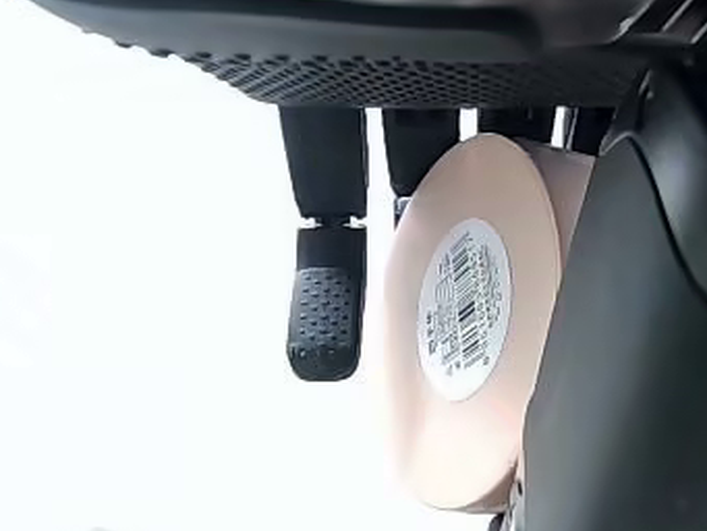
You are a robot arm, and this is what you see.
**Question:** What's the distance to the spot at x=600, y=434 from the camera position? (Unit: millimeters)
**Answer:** 64 mm.

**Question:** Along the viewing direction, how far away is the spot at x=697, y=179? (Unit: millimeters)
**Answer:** 49 mm.

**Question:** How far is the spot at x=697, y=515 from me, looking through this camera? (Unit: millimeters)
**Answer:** 58 mm.

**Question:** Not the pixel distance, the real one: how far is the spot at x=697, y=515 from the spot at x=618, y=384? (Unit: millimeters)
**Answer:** 15 mm.

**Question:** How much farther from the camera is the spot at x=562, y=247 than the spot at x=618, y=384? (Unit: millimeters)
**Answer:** 21 mm.

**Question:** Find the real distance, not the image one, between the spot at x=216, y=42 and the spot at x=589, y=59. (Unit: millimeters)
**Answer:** 37 mm.

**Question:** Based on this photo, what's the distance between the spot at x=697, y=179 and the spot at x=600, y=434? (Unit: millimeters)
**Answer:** 29 mm.

